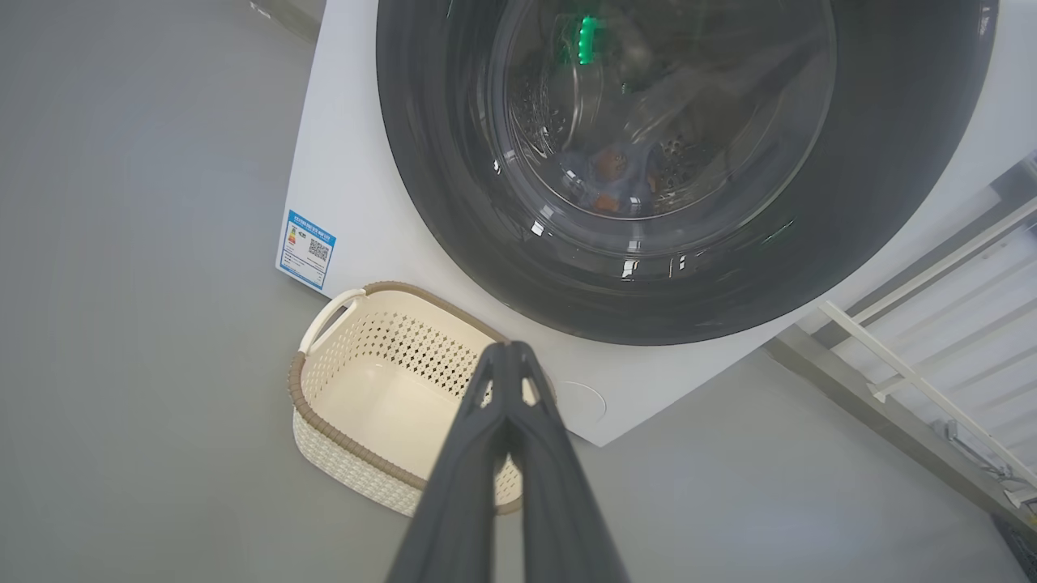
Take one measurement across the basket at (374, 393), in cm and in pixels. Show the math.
True size ≈ 22.7 cm
Opposite edges: (331, 476), (427, 292)
Size in the image = sqrt((427 - 331)^2 + (476 - 292)^2) = 208 px
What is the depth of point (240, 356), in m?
0.468
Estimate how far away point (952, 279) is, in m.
1.155
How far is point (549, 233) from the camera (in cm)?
41.4
